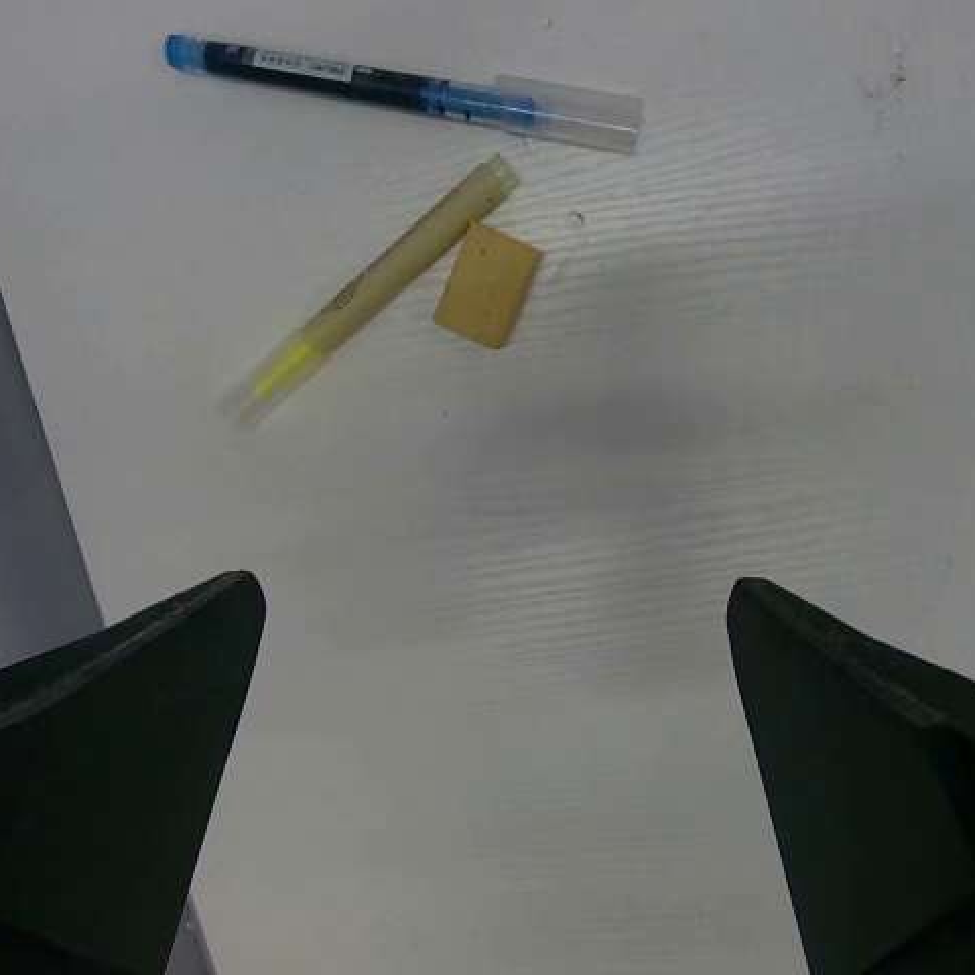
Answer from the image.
Input: Looking at the picture, what's the actual width of the small tan square seen at (486, 285)?
(A) 13 millimetres (B) 23 millimetres
Output: B
Input: depth from camera for the yellowish pen seen at (368, 293)
(A) 1923 millimetres (B) 964 millimetres (C) 242 millimetres (D) 483 millimetres
Output: C
Input: How far back from the lens is the small tan square seen at (486, 285)?
(A) 477 millimetres (B) 234 millimetres
Output: B
Input: What depth does the camera see the blue pen seen at (401, 88) at?
(A) 683 millimetres (B) 394 millimetres (C) 227 millimetres
Output: C
